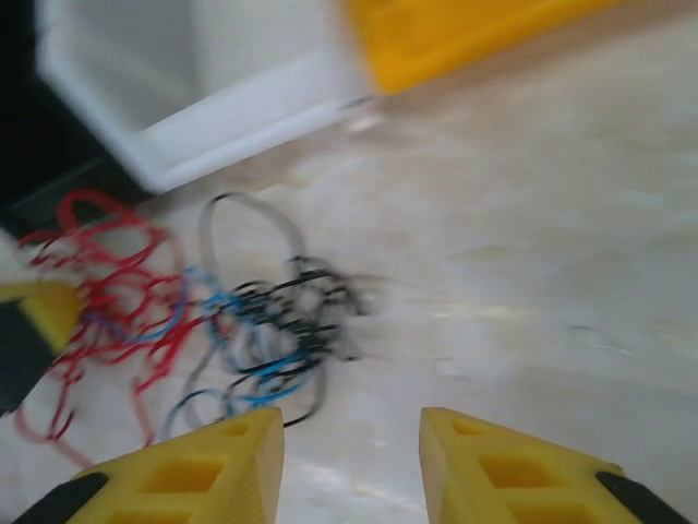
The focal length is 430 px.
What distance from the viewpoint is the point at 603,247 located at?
14.7cm

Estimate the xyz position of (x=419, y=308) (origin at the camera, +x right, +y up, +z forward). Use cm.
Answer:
(2.8, -1.7, 17.5)

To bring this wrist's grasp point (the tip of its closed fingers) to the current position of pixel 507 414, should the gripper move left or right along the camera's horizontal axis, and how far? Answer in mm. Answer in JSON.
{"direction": "right", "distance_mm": 57}

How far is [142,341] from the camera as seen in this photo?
0.25 meters

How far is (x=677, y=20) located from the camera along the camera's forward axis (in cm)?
14.4

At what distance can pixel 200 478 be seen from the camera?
0.236 feet

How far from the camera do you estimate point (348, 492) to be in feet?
0.59

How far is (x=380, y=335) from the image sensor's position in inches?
7.14

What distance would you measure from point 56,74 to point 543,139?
19.5 centimetres

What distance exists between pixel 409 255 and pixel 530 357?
0.197 ft

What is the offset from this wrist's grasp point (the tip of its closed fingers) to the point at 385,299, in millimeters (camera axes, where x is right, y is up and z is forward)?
(15, 21, 88)

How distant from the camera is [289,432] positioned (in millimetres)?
197

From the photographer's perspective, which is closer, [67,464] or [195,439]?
[195,439]

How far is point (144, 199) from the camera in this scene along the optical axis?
0.718 ft

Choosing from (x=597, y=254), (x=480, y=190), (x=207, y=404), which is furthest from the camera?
(x=207, y=404)

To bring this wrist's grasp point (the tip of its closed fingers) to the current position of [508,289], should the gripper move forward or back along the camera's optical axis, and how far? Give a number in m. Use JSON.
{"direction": "forward", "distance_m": 0.067}

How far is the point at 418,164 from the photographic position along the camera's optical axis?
181 mm

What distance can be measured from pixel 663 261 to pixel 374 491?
0.450 ft

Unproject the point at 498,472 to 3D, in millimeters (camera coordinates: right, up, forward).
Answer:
(25, -35, 72)

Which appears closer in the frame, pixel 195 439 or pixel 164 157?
pixel 195 439

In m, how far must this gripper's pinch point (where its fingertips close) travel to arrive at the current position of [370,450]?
0.10

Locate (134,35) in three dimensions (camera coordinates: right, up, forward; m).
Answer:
(-0.104, 0.112, 0.205)

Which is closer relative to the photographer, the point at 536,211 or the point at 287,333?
the point at 536,211

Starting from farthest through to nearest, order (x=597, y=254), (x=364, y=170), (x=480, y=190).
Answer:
(x=364, y=170), (x=480, y=190), (x=597, y=254)

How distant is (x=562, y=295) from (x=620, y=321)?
2.0cm

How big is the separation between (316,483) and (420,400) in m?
0.06

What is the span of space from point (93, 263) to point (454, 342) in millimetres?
231
